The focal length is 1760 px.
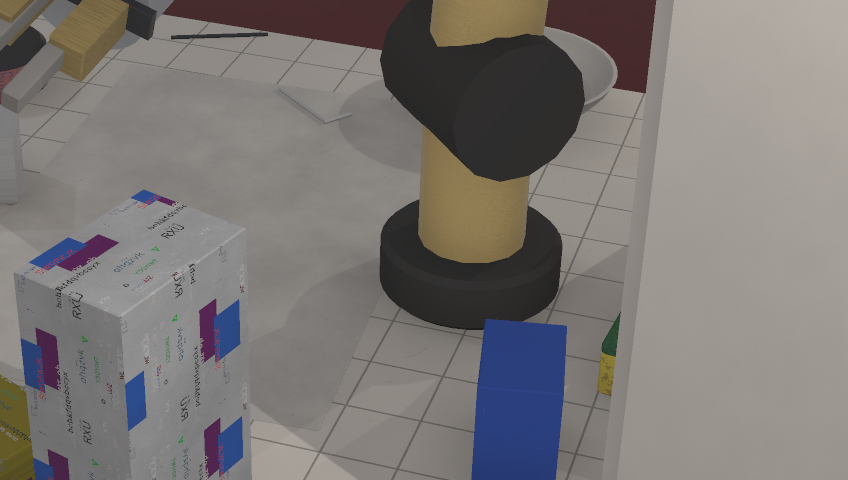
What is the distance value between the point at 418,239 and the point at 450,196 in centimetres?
5.1

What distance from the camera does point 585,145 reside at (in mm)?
1256

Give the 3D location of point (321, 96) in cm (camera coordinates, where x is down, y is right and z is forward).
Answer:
(-10.6, -7.6, 130.5)

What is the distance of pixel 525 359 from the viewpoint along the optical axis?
91.9 centimetres

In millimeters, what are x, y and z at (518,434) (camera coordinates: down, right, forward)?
(101, 49, 911)

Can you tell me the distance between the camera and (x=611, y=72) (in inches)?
50.54

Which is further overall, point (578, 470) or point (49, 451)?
point (578, 470)

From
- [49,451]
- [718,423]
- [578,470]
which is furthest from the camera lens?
[578,470]

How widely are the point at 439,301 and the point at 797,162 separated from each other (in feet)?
1.329

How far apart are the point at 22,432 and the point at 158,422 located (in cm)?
13.5

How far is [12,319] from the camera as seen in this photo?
104.9 cm

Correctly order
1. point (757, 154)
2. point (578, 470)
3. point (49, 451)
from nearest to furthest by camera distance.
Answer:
point (757, 154) < point (49, 451) < point (578, 470)

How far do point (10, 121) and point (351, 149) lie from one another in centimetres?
23.6

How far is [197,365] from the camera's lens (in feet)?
2.720

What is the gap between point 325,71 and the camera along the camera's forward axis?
4.399 ft

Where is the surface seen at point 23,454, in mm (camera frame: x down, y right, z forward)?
(111, -207, 908)

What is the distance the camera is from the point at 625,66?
2.908 metres

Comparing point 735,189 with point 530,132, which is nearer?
point 735,189

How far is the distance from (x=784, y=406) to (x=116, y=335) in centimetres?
28.8

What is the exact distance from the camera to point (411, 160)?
1.228 metres

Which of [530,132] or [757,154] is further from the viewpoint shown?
[530,132]

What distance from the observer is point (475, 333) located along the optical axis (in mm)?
1053

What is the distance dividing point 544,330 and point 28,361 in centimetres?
27.9
